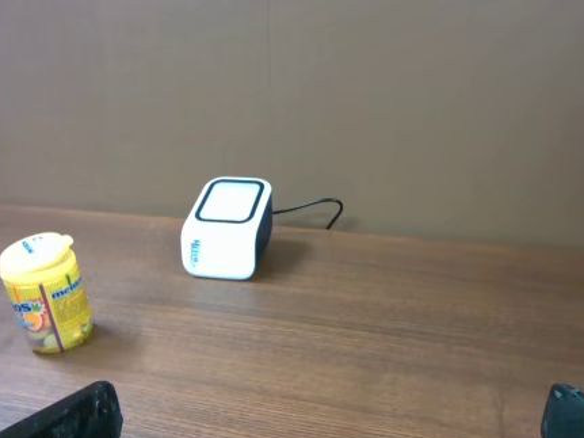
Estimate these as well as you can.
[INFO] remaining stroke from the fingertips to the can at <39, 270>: 0.246 metres
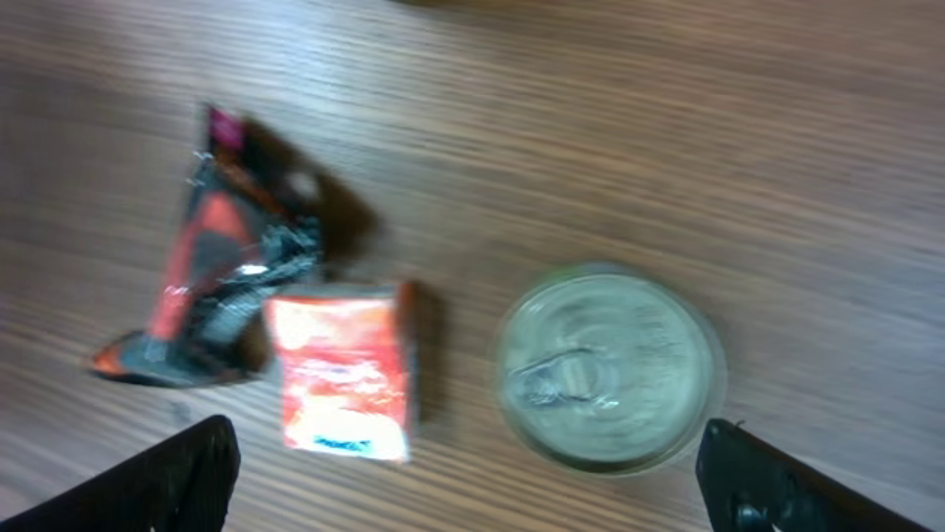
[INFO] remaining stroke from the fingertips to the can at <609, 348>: 0.096 metres
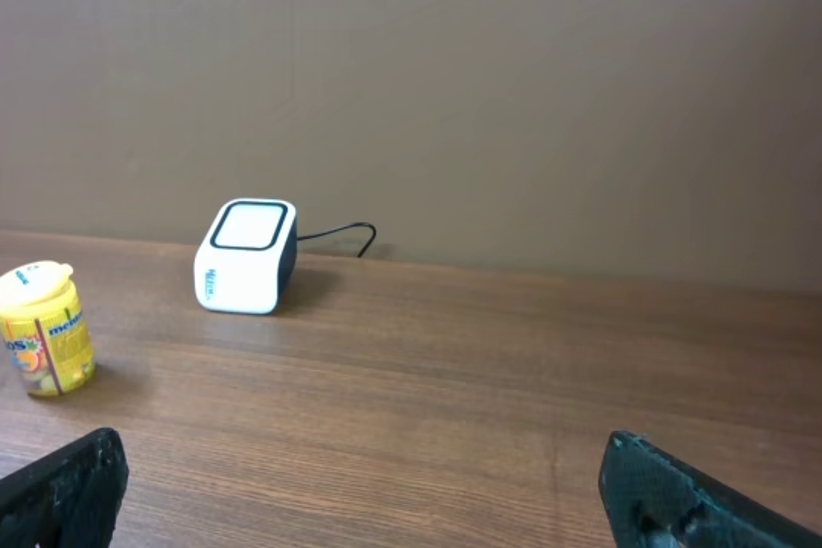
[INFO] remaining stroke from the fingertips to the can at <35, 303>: 0.247 metres
